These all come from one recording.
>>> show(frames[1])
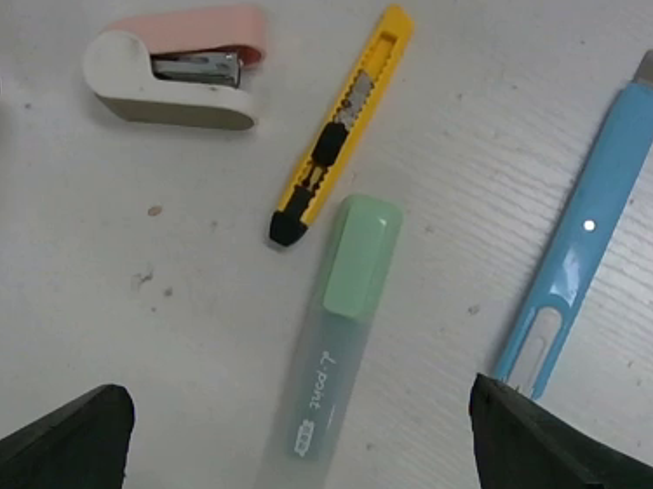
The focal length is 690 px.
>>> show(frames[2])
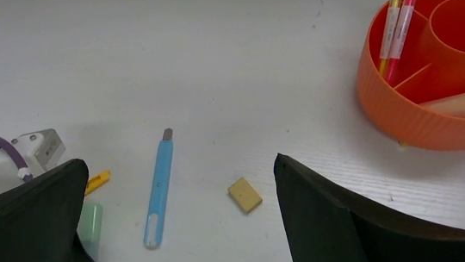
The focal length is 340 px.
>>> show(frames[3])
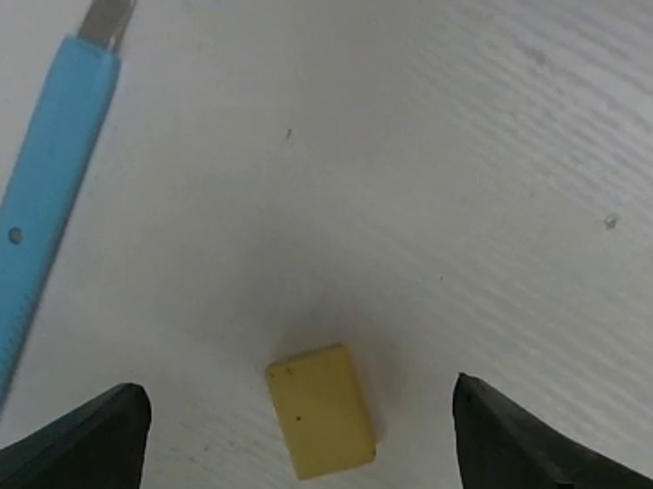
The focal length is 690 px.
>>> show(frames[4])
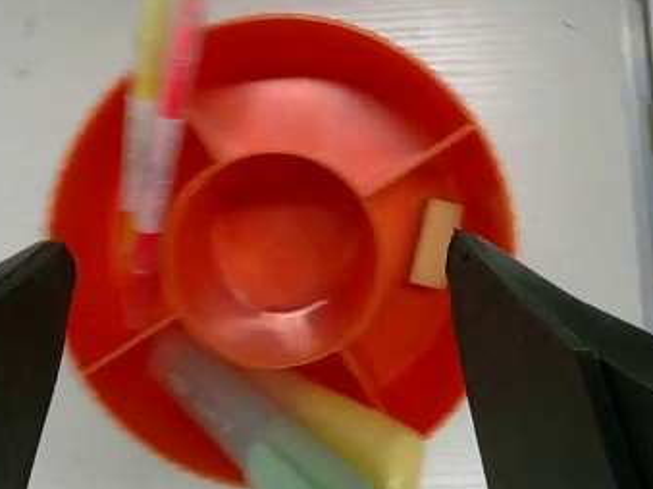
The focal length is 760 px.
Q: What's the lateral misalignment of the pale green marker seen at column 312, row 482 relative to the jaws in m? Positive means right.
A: 0.013
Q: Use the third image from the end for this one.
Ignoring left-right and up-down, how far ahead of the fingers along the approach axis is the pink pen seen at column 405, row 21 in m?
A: 0.187
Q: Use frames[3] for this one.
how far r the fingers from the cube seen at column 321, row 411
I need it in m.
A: 0.037
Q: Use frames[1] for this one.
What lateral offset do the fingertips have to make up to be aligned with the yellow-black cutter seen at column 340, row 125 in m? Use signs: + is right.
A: 0.012
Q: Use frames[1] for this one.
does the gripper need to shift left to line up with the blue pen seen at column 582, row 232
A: no
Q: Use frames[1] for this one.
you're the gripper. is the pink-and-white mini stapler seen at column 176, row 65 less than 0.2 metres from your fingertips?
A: yes
